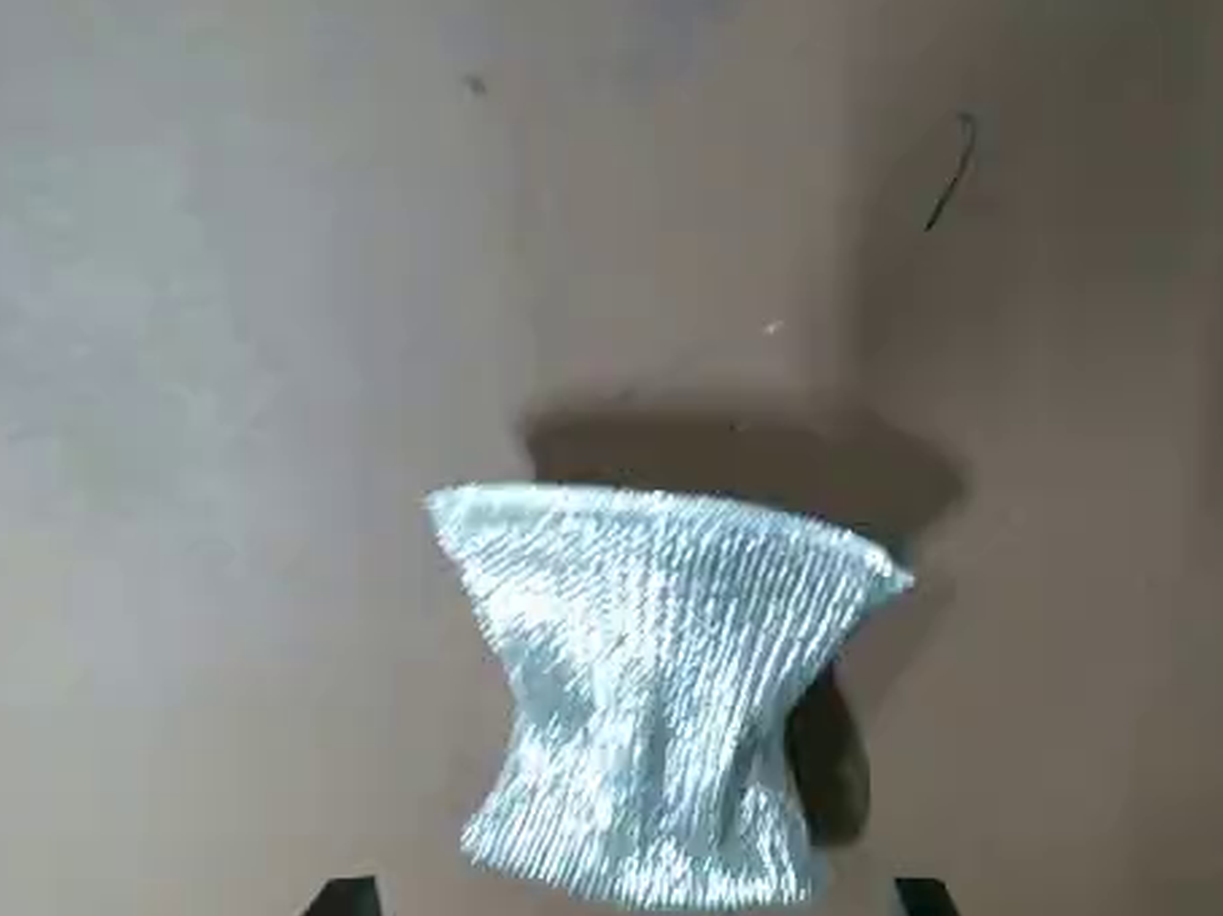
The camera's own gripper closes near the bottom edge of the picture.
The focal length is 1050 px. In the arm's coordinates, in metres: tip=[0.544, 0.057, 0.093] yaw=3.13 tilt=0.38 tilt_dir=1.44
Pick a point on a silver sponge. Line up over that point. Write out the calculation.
Silver sponge: pixel (658, 626)
Where the gripper would land: (674, 653)
Error right in the image ≈ -0.003 m
Error up in the image ≈ 0.007 m
Image right, in the arm's axes = (cos(yaw), sin(yaw)) = (cos(3.13), sin(3.13)) = (-1.000, 0.012)
Image up, in the arm's axes = (-sin(yaw), cos(yaw)) = (-0.012, -1.000)
Move = error right × image right + error up × image up = -0.003 × (-1.000, 0.012) + 0.007 × (-0.012, -1.000) = (0.003, -0.007) m
Target = tip + move = (0.544, 0.057) + (0.003, -0.007) = (0.547, 0.050) m
Length of the move = √(0.003² + (-0.007)²) = 0.008 m
Lined up to begin with (within 0.02 m)? 0.008 < 0.02, so yes
